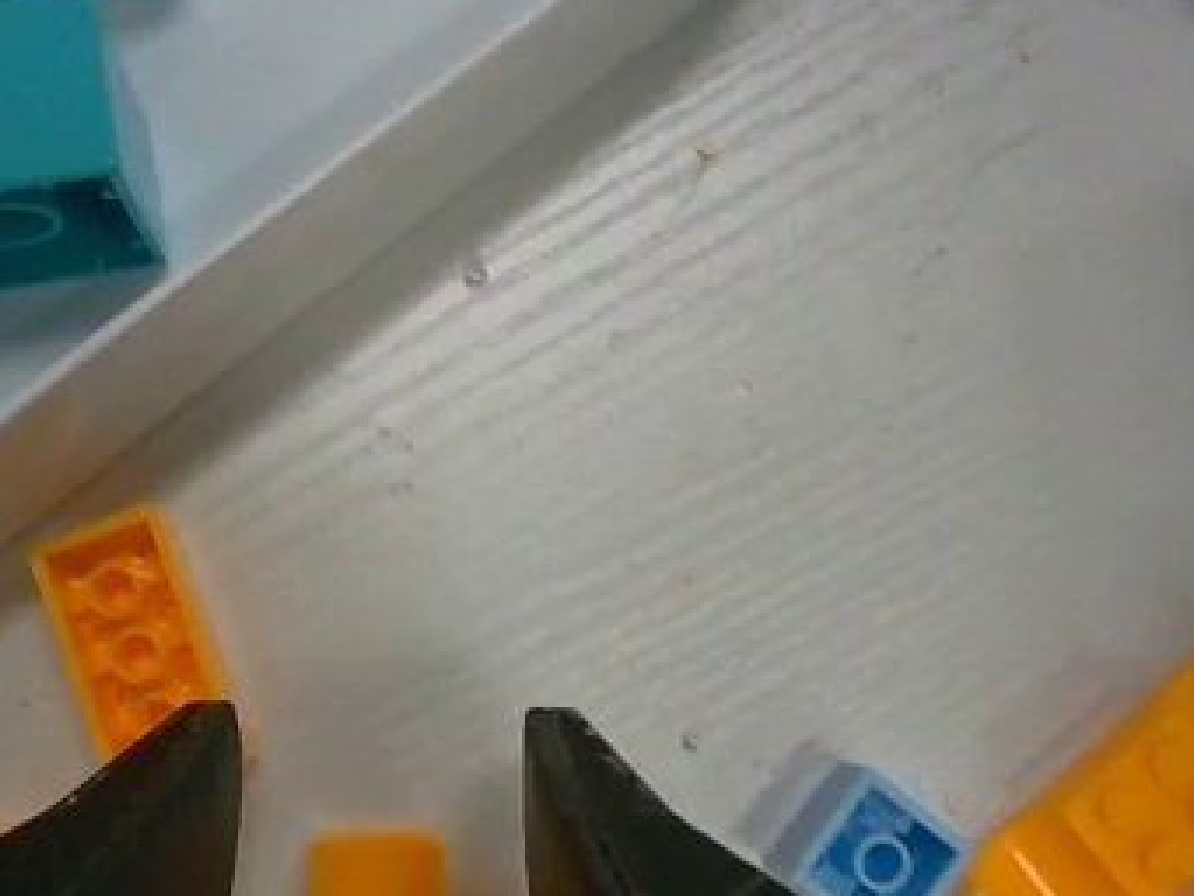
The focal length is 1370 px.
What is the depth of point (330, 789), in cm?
16.7
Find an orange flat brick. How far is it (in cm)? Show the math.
Position in the image: (134, 621)
Opposite edges: (65, 654), (197, 606)
Size in pixels = sqrt((197 - 65)**2 + (654 - 606)**2) = 140 px
Real size ~ 1.7 cm
Distance from the camera = focal length * real size / size in pixels = 1370 * 1.7 / 140 = 16.6 cm
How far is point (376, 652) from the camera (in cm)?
16.8
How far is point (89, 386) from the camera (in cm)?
13.7
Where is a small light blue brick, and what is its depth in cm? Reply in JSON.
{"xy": [866, 848], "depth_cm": 15.8}
